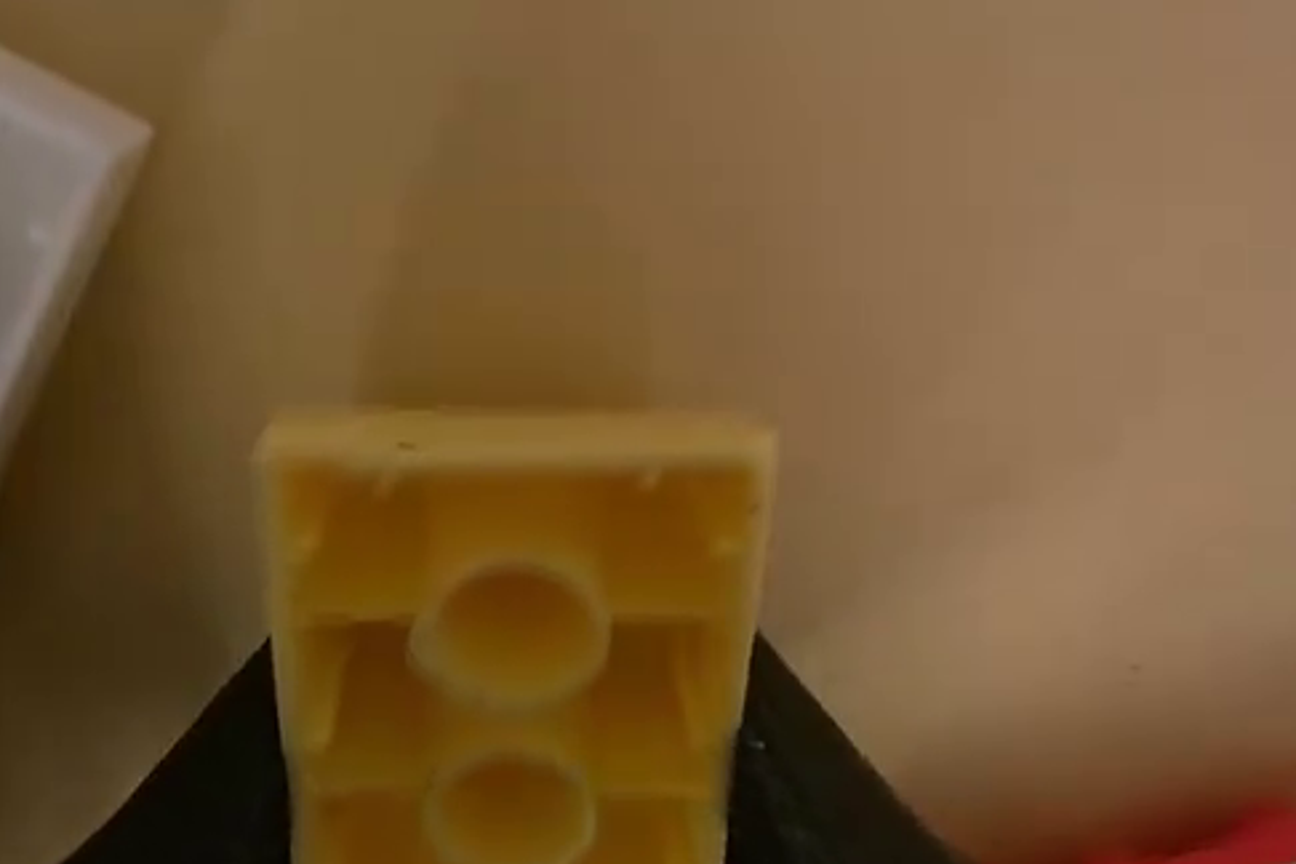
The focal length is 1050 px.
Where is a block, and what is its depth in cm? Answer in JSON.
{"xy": [513, 598], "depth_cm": 7.0}
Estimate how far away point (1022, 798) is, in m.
0.103
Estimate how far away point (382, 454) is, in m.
0.066
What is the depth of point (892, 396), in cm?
8.7
